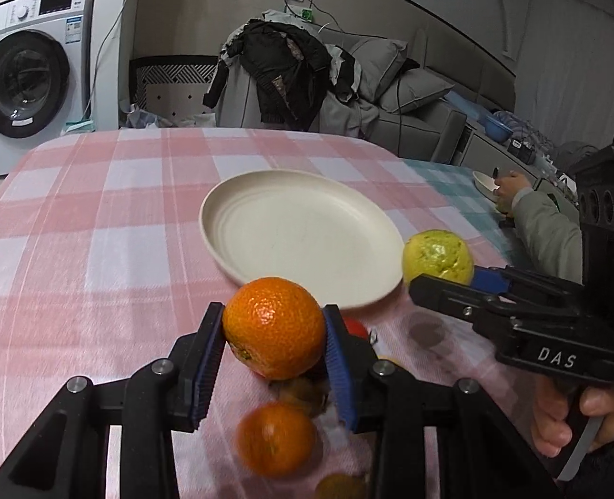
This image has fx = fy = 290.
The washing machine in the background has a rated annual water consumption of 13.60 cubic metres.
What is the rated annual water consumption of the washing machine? The rated annual water consumption of the washing machine is 13.60 cubic metres.
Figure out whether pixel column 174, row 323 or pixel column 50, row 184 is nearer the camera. Pixel column 174, row 323 is the nearer one.
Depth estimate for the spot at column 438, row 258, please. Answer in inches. About 6.3 in from the camera.
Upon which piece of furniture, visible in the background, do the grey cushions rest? On the sofa
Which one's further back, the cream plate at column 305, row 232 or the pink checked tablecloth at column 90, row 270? The cream plate, I'd say.
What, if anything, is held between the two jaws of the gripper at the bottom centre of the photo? The gripper is holding an orange citrus fruit.
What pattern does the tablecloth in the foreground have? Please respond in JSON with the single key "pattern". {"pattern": "checked"}
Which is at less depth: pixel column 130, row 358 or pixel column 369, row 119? Pixel column 130, row 358 is the nearer one.
